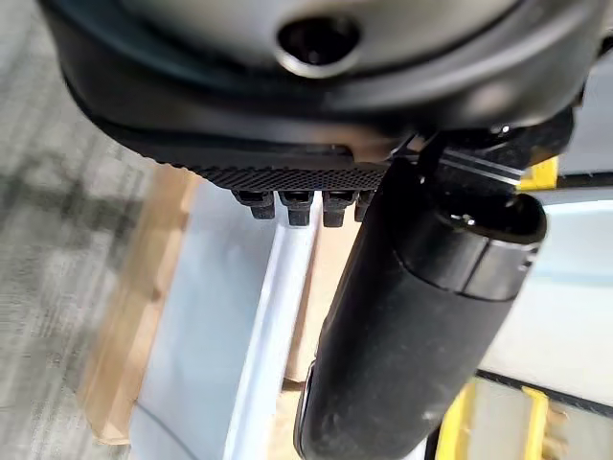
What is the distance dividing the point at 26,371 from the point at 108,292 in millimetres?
162

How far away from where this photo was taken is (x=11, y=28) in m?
0.41

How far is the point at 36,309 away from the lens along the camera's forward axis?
46.6cm

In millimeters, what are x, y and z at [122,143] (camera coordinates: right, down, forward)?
(-41, -21, 61)

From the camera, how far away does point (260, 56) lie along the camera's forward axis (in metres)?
0.04

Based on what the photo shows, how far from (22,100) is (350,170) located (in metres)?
0.62

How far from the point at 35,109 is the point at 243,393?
1.787ft

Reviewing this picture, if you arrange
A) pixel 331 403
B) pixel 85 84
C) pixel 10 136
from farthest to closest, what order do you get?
pixel 10 136 > pixel 331 403 > pixel 85 84

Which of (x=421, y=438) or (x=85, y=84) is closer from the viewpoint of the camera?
(x=85, y=84)

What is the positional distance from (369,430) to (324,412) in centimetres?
1.2

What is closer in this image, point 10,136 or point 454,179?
point 454,179

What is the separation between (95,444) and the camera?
0.54 m

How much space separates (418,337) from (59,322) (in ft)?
2.10

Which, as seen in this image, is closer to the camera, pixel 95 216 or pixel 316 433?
pixel 316 433

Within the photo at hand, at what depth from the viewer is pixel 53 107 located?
461 mm

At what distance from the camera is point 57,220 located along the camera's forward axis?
0.48 meters

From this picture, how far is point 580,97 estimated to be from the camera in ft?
0.17

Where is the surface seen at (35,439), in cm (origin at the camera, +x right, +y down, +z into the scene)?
(-47.9, 33.2, 47.7)

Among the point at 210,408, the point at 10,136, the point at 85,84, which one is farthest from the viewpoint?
the point at 10,136

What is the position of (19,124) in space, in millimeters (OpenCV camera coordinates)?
(-456, -180, 433)

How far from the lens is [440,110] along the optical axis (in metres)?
0.05

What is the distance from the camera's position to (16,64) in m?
0.42
